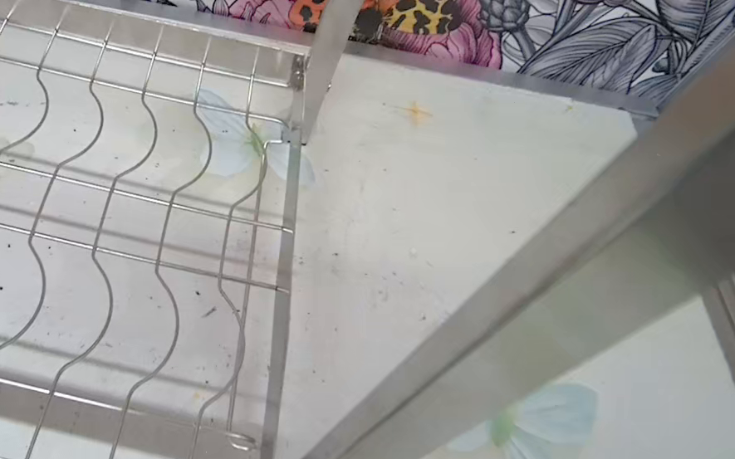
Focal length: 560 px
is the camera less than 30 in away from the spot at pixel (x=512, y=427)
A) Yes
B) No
A)
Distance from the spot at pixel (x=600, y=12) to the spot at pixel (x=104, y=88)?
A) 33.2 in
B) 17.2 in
B)
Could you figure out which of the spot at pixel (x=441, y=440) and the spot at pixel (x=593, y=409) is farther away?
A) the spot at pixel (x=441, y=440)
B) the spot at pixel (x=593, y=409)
B)
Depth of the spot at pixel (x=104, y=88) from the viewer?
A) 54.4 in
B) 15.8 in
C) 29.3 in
B)
